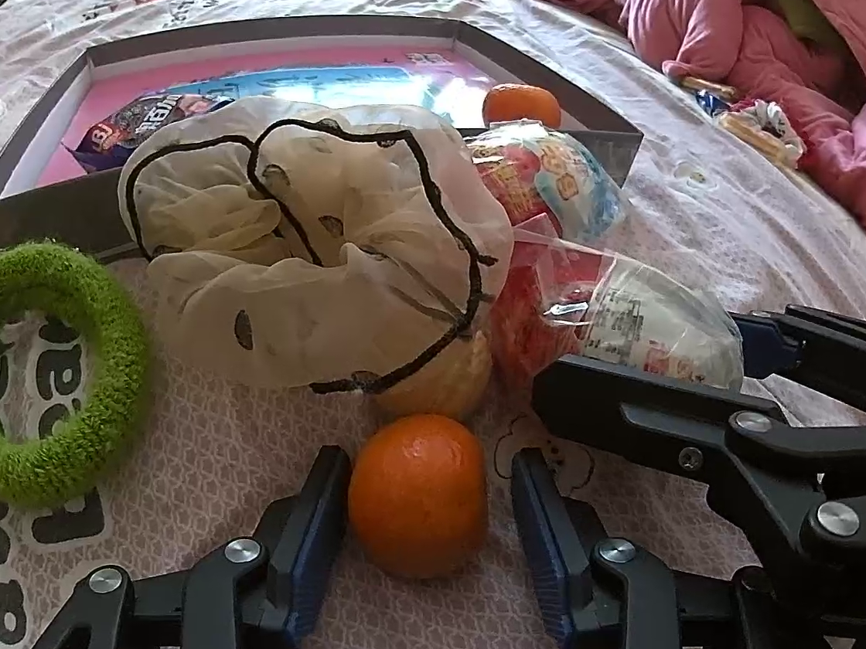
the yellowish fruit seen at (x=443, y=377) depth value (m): 0.11
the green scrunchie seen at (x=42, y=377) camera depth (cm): 10
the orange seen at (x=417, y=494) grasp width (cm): 3
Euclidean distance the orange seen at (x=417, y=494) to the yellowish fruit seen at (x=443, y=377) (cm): 3
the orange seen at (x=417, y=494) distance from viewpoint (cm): 9
